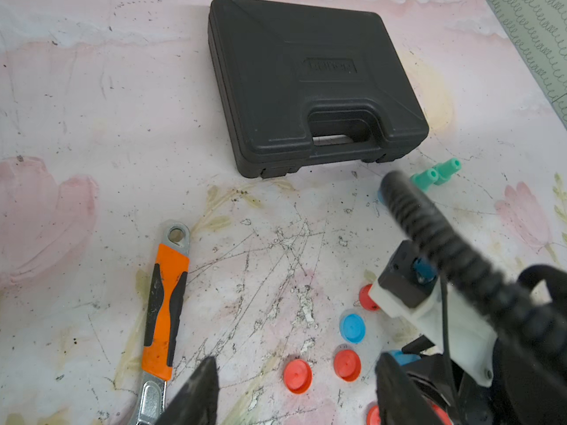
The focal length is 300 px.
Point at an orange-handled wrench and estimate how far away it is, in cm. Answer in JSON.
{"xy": [163, 313], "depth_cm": 24.5}
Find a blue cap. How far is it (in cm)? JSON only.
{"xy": [352, 326], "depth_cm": 30.6}
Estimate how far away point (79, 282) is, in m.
0.246
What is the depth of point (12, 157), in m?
0.260
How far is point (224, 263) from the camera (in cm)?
28.8
